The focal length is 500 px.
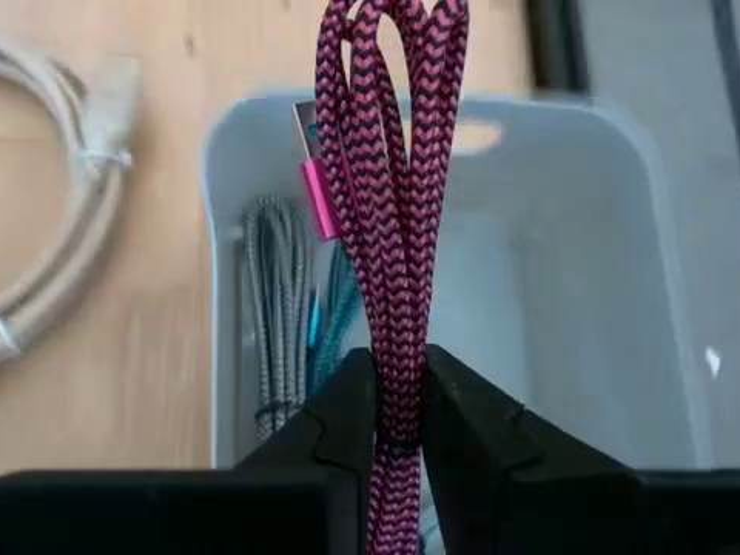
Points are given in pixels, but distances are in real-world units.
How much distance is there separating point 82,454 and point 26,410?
26mm

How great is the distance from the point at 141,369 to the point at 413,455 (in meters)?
0.138

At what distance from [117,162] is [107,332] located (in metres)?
0.067

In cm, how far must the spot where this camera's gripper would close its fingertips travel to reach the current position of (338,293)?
9.0

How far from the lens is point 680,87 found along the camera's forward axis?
0.888 feet

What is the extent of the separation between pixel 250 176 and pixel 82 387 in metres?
0.106

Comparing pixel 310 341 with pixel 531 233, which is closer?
pixel 310 341

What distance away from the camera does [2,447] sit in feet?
0.570

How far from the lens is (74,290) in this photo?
7.36 inches

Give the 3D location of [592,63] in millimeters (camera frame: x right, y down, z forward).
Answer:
(111, -107, 255)

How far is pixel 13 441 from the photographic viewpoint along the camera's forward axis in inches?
6.89

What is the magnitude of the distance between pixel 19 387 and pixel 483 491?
0.187 meters

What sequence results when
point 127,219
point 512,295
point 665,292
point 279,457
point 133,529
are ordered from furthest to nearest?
point 512,295 → point 127,219 → point 665,292 → point 279,457 → point 133,529

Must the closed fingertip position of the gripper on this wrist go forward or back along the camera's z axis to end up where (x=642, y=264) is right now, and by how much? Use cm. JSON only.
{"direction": "forward", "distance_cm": 5.2}

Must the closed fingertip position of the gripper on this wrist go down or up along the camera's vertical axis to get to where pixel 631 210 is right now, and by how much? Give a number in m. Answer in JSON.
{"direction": "up", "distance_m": 0.041}

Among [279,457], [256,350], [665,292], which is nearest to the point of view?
[279,457]

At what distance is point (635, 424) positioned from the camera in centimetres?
16.5

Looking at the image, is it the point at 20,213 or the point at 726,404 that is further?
the point at 726,404

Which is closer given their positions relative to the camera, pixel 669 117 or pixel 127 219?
pixel 127 219

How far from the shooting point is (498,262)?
226 millimetres

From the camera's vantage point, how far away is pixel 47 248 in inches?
7.09

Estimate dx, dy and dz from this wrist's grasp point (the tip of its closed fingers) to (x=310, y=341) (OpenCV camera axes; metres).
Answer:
(-0.027, 0.004, 0.075)

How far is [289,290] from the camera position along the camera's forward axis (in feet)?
0.600

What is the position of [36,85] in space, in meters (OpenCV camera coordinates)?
(-0.140, -0.080, 0.200)

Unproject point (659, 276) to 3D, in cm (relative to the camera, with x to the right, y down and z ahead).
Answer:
(8.7, 0.0, 15.5)

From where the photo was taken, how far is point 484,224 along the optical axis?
22.3 cm

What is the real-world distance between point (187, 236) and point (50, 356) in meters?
0.070
